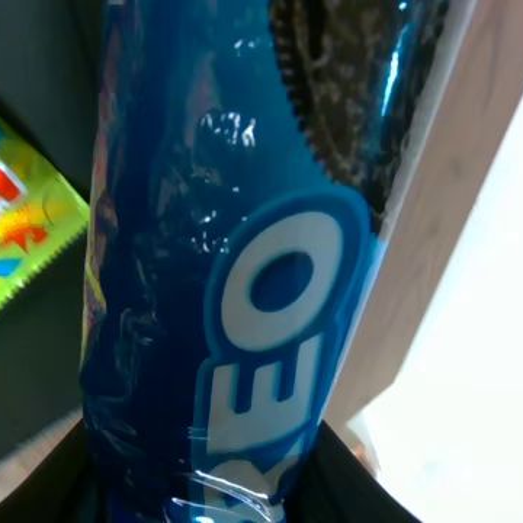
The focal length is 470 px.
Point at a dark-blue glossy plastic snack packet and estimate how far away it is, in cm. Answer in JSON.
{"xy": [259, 92], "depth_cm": 4.8}
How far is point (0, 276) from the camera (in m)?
0.19
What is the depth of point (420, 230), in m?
0.47
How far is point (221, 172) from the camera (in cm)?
5.1
